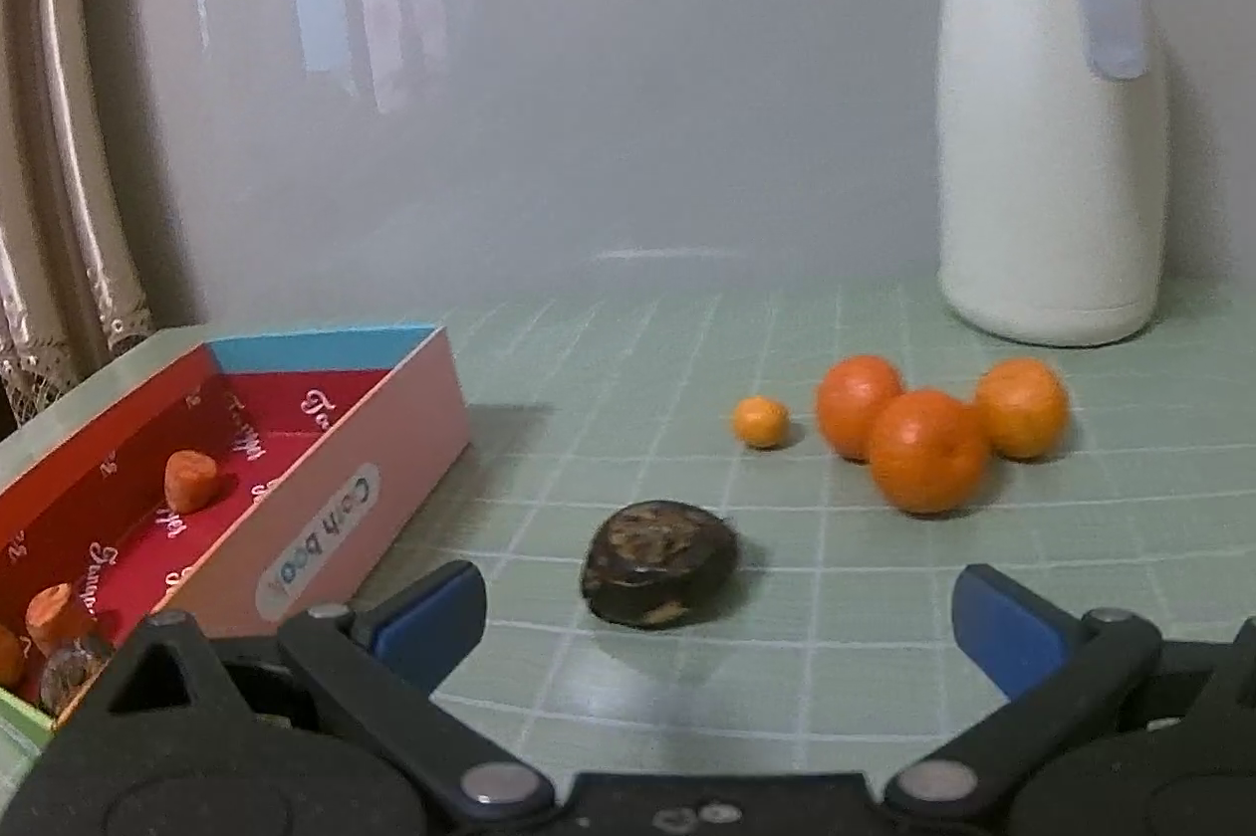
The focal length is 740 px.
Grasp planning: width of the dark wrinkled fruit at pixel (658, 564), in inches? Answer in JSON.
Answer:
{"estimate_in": 1.7}
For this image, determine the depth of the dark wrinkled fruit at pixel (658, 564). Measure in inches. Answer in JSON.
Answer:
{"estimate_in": 8.1}
